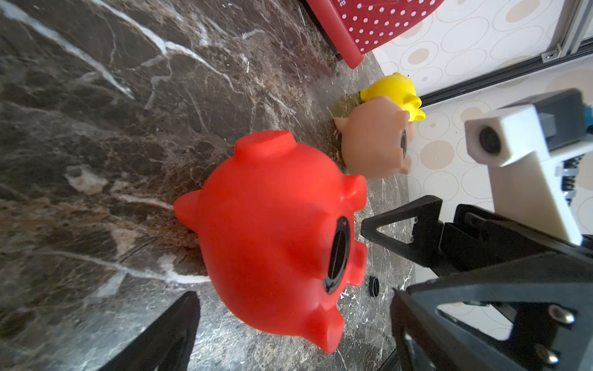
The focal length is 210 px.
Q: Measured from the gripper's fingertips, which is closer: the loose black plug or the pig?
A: the pig
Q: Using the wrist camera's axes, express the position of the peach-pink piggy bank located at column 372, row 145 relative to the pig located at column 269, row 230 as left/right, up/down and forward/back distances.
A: right by 124 millimetres, up by 74 millimetres, forward by 201 millimetres
